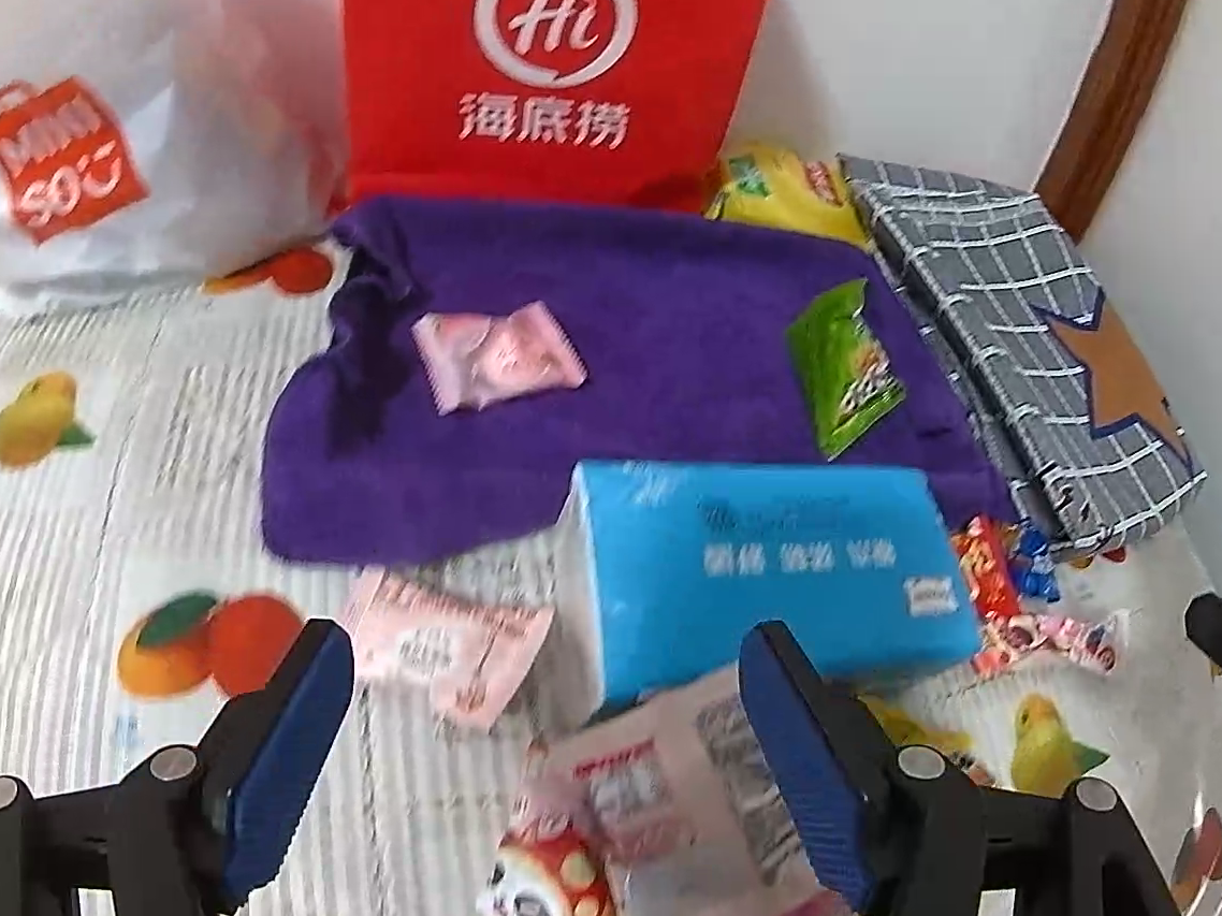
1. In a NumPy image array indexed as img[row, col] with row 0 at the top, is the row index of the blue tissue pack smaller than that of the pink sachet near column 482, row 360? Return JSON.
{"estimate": "no"}
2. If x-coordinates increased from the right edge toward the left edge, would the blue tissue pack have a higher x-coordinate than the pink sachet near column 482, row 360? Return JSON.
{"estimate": "no"}
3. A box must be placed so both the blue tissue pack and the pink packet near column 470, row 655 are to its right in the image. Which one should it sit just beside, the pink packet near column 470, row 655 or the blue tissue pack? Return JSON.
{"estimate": "the pink packet"}
